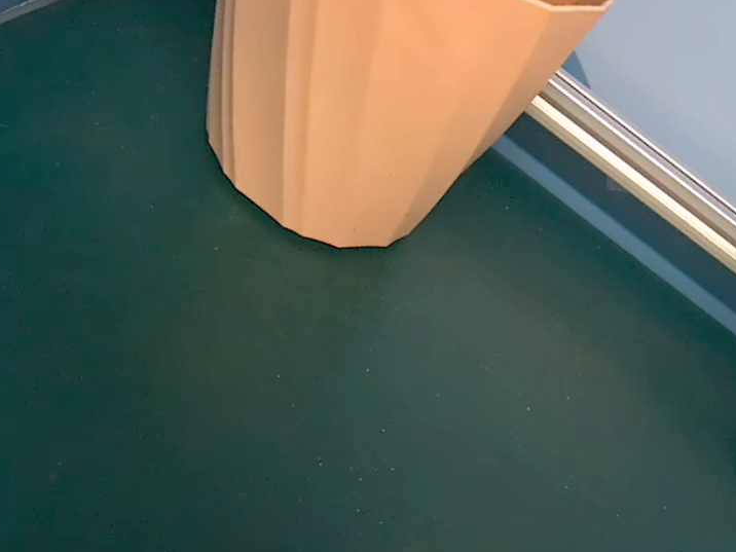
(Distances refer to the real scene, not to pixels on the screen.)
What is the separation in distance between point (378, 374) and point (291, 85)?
0.476 ft

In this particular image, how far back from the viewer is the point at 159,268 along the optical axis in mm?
352

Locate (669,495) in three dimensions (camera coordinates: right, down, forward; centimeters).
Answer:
(18.5, 12.7, 40.9)

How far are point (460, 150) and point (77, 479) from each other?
22.7 cm

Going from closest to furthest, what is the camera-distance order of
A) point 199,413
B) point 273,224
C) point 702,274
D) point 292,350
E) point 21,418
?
point 21,418 < point 199,413 < point 292,350 < point 273,224 < point 702,274

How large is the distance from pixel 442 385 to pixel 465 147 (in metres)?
0.123

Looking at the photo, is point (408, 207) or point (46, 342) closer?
point (46, 342)

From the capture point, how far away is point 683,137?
51.5 cm

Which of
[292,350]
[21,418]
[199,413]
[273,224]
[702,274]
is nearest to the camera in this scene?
[21,418]

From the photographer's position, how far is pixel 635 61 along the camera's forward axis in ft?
1.639

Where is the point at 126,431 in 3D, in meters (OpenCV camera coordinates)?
(-0.102, 0.063, 0.296)

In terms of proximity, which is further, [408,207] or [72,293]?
[408,207]

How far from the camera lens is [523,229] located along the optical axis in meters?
0.508

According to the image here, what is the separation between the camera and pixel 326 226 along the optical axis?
0.394 m

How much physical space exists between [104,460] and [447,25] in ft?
0.717

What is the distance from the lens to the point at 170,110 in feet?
1.392

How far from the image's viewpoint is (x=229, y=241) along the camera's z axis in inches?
15.06

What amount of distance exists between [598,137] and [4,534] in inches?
16.75

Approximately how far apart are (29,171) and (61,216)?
29 millimetres

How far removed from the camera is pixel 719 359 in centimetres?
51.7

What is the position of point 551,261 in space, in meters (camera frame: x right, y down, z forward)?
(0.134, -0.007, 0.499)

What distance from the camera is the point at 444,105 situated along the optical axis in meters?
0.325

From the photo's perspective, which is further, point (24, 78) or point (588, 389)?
point (588, 389)
